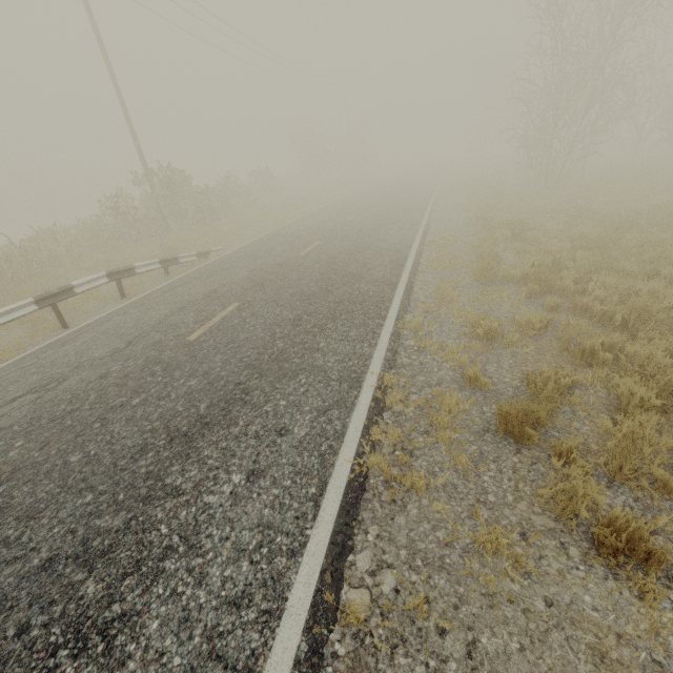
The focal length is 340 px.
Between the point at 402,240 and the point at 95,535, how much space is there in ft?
36.9

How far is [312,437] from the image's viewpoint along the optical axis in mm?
3971

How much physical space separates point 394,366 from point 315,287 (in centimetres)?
370

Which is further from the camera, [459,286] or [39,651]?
[459,286]

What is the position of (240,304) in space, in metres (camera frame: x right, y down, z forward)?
(-2.23, -0.74, 7.79)

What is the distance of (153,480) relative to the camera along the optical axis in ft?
11.7

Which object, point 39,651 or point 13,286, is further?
point 13,286

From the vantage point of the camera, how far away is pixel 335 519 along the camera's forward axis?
3.10 meters

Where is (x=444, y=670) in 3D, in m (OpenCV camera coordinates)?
(0.72, 2.22, 2.24)

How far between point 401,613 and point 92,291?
12070mm

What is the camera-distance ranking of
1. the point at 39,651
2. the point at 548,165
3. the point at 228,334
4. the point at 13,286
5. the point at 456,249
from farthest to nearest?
the point at 548,165 → the point at 13,286 → the point at 456,249 → the point at 228,334 → the point at 39,651

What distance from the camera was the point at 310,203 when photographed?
25703mm

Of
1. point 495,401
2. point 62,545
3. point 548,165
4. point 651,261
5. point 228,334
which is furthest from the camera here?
point 548,165

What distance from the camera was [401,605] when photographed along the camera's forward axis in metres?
2.59

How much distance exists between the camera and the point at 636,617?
238 centimetres

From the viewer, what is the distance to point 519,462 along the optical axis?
11.8 ft

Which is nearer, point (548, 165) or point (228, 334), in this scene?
point (228, 334)

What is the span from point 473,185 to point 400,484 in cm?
2543

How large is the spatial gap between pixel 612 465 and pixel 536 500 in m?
0.81

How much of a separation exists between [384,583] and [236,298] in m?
6.83

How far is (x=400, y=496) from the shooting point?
3377 millimetres

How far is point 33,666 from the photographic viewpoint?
2295 mm
